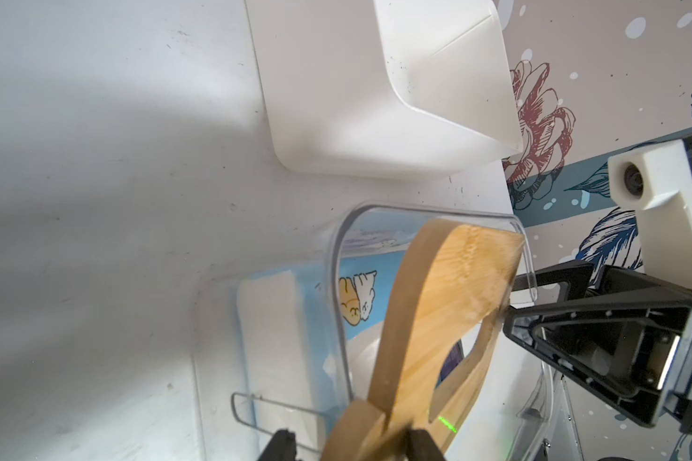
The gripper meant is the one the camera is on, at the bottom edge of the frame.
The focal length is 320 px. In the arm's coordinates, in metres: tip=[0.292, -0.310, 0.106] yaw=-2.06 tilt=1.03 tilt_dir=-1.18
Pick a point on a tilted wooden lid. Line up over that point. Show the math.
Tilted wooden lid: at (442, 300)
Where the gripper would land: (355, 442)
Offset right in the picture ≈ 0.011 m
Offset up in the picture ≈ 0.039 m
Picture right, in the arm's axes = (cos(yaw), sin(yaw)) = (cos(-2.06), sin(-2.06)) = (-0.470, -0.883)
Picture up, in the arm's axes = (-sin(yaw), cos(yaw)) = (0.883, -0.470)
Move = offset right × picture right + offset up × picture up = 0.011 × (-0.470, -0.883) + 0.039 × (0.883, -0.470) = (0.029, -0.028) m
Target = tip + move = (0.292, -0.310) + (0.029, -0.028) = (0.321, -0.338) m
Length of the move = √(0.029² + (-0.028)²) = 0.040 m
Lined up already (within 0.02 m)? 0.040 ≥ 0.02, so no
